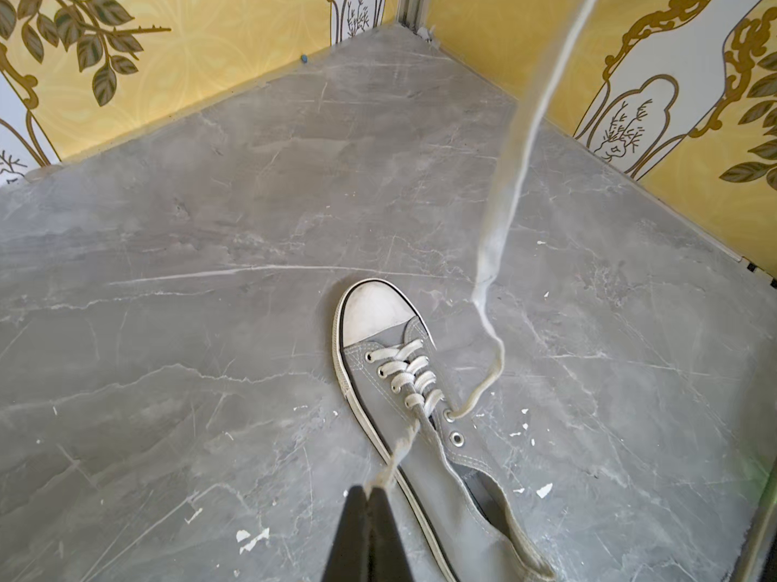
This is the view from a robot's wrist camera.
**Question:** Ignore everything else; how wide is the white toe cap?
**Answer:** 0.059 m

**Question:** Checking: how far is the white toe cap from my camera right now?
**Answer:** 0.322 m

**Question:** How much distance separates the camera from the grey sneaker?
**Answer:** 0.292 m

